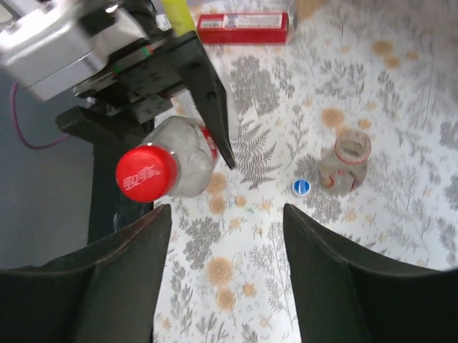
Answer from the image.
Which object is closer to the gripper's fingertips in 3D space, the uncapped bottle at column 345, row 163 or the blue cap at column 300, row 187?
uncapped bottle

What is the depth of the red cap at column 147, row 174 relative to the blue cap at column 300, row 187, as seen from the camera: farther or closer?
closer

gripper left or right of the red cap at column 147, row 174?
right

